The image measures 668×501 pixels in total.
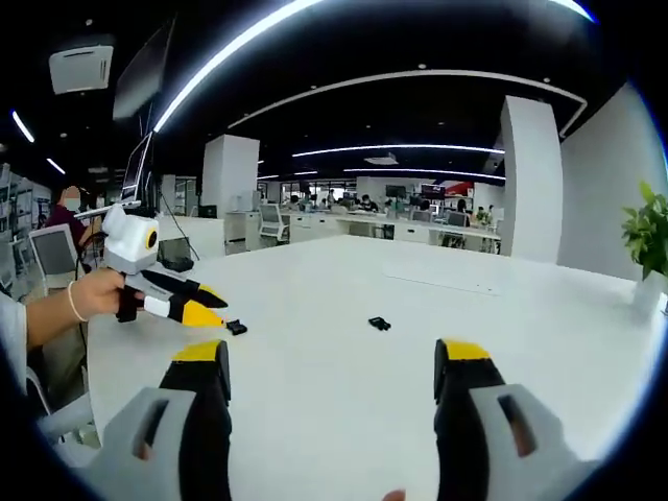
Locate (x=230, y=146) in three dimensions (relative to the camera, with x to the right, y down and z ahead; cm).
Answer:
(-254.1, -254.6, 457.9)

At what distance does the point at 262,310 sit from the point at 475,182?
5.633 m

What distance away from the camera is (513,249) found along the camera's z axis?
2036 millimetres

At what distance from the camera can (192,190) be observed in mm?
4861

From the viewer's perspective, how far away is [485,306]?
33.0cm

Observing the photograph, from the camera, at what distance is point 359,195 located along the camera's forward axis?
15.770 feet

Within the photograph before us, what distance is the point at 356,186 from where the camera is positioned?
15.760ft

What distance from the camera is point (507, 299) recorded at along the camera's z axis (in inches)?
13.82

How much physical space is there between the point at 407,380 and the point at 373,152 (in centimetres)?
503.0

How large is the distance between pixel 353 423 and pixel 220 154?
5717 millimetres

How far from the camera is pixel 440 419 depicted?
59mm

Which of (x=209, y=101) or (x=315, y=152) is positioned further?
(x=315, y=152)

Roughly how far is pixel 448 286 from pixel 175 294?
0.500 m

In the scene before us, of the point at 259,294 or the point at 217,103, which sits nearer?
the point at 259,294

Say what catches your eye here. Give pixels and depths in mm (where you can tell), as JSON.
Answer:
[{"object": "laptop", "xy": [177, 253]}, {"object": "white table", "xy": [344, 397], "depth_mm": 162}]

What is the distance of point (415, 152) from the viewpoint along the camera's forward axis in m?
4.493

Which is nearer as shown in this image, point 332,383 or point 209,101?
point 332,383

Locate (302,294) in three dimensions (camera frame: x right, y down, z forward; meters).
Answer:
(-0.056, 0.080, 0.387)
